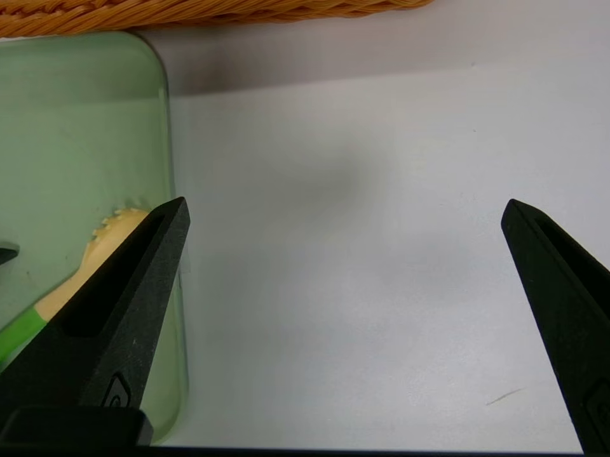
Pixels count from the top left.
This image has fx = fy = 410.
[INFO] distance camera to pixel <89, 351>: 6.9 centimeters
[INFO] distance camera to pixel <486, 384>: 25.4 centimeters
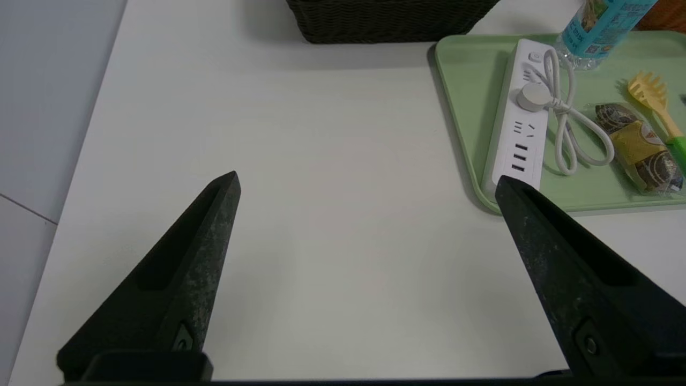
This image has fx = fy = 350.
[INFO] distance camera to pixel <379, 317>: 30.8 centimeters
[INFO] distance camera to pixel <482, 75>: 44.8 centimeters
